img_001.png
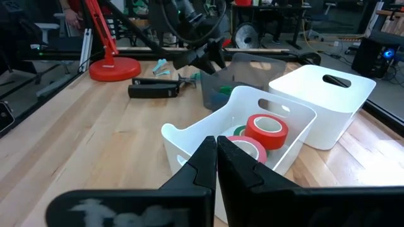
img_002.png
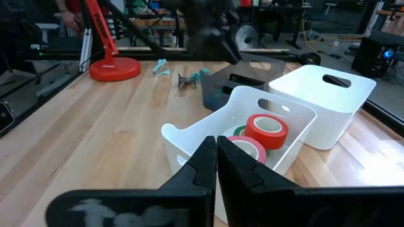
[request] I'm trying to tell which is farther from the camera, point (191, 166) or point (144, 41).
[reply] point (144, 41)
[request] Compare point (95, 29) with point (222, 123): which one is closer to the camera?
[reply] point (222, 123)
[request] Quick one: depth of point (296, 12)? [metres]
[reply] 3.714 m
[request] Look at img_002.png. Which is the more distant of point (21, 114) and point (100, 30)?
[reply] point (100, 30)
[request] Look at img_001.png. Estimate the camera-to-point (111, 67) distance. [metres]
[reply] 0.593 m
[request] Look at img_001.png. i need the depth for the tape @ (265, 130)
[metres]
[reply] 0.286 m
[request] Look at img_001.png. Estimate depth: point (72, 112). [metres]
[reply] 0.428 m
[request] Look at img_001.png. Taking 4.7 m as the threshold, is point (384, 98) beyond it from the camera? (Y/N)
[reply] N
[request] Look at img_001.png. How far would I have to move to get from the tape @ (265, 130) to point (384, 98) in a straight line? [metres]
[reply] 2.707 m
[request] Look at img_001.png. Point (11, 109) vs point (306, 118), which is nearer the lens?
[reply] point (306, 118)
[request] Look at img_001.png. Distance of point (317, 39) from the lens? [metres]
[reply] 4.260 m
